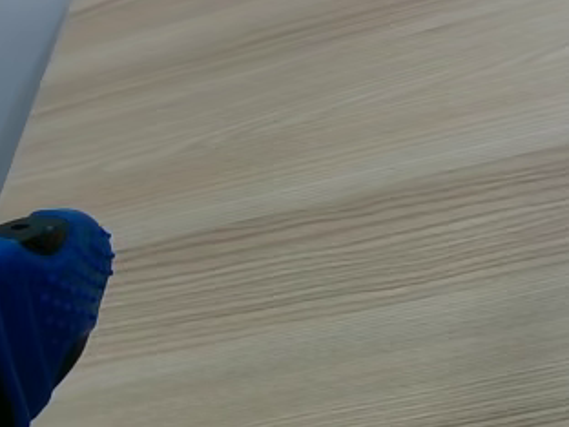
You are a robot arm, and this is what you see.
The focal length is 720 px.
Seen from the camera, the spot at (51, 148) lies at a depth of 536 millimeters.
Going straight from the spot at (285, 79) to the spot at (51, 148) covers 180 millimeters.
The distance between the lens and the spot at (265, 130) is 471 millimeters.
The distance of the spot at (265, 130) from the spot at (422, 92) is about 104 millimeters.
Seen from the camera, the spot at (285, 79) lies at a depth of 501 millimeters.
The depth of the spot at (489, 249) is 351 millimeters.
The depth of the spot at (422, 92) is 446 millimeters.
Measured in 3D, the distance from the spot at (489, 249) to the spot at (274, 312) is 114 millimeters.
